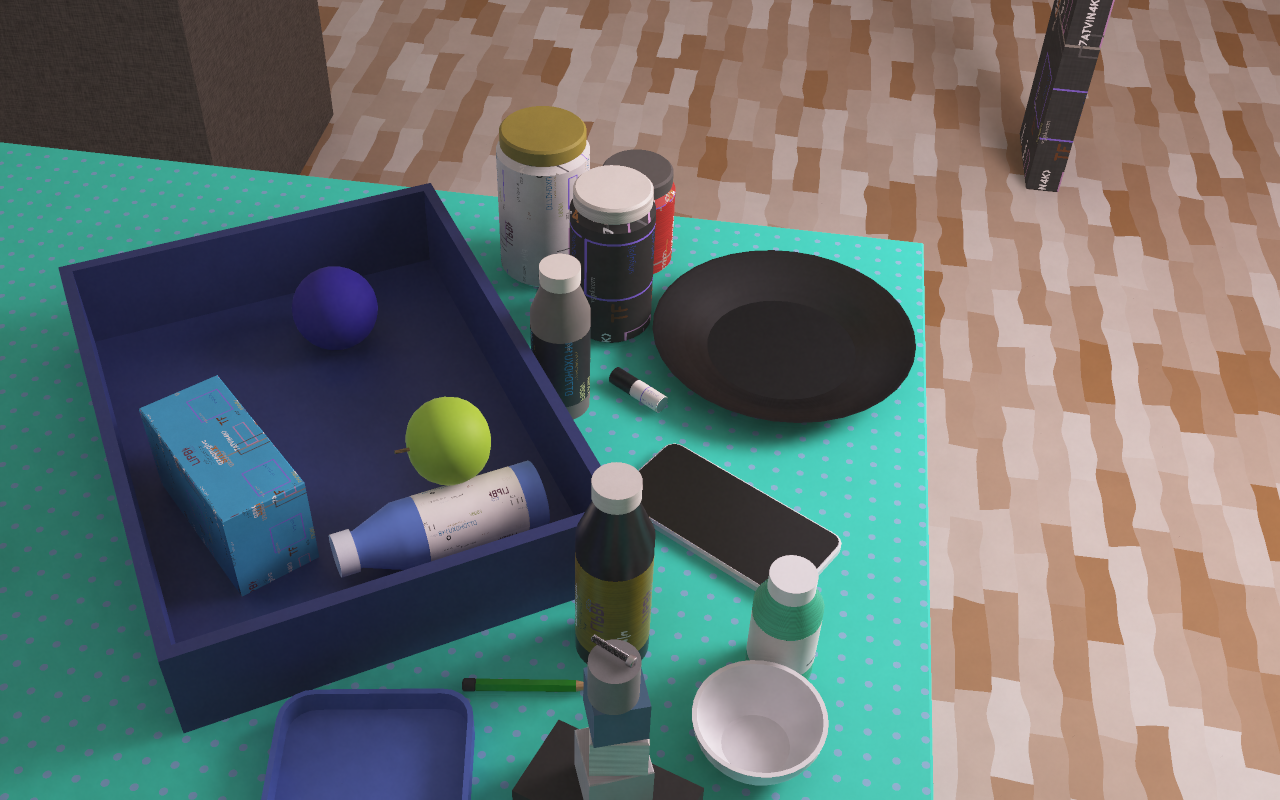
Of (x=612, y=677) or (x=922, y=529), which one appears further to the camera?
(x=922, y=529)

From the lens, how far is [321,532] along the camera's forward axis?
0.96 m

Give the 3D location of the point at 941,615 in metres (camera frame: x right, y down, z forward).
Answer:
(0.401, 0.287, 1.822)

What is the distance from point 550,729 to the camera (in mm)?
859

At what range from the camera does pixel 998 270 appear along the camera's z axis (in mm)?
2367

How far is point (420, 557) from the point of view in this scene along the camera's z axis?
3.018ft

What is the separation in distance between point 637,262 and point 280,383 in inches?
11.63

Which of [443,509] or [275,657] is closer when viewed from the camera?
[275,657]

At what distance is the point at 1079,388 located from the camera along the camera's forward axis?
215.5cm

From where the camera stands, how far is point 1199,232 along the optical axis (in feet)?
8.09

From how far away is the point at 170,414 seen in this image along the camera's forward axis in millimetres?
937

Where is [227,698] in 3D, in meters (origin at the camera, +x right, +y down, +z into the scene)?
(-0.254, 0.184, 0.844)

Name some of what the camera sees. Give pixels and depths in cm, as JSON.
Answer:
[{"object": "jar", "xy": [537, 185], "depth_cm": 109.5}]

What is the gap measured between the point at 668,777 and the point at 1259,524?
4.761 feet

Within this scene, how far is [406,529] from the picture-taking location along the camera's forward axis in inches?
35.91

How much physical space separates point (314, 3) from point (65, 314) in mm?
1490

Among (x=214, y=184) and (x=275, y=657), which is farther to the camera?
(x=214, y=184)

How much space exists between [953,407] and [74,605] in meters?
1.48
